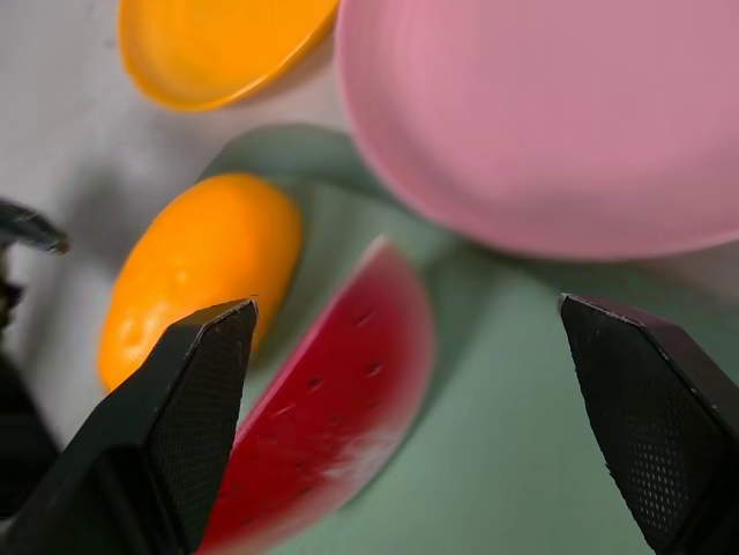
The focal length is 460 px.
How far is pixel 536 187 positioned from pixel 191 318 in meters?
0.120

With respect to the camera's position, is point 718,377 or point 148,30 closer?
point 718,377

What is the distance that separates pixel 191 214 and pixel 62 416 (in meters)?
0.201

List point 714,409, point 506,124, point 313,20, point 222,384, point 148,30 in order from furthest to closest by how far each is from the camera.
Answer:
1. point 148,30
2. point 313,20
3. point 506,124
4. point 222,384
5. point 714,409

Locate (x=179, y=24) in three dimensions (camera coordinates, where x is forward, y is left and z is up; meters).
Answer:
(0.275, 0.111, 0.153)

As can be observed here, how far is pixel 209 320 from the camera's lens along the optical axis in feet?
0.257

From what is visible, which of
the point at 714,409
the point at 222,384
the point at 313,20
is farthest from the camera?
the point at 313,20

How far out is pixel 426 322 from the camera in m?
0.159

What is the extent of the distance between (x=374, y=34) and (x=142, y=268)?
0.133 m

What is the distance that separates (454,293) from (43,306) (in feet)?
0.956

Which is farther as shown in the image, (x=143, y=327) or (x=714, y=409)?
(x=143, y=327)

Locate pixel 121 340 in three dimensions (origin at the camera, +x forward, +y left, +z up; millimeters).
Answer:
(173, 92, -24)

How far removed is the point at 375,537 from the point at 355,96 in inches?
6.46

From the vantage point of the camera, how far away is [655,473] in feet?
0.226

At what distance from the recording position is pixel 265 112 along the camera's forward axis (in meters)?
0.224

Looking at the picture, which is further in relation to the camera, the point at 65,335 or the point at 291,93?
the point at 65,335

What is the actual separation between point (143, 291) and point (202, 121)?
4.80 inches

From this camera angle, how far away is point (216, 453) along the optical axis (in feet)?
0.256

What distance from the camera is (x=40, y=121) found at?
35.3cm

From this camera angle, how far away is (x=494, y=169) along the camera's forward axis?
0.527 ft

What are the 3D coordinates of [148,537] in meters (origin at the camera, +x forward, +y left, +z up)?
(0.061, 0.029, -0.035)

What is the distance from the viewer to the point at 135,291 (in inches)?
6.77

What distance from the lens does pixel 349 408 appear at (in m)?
0.141
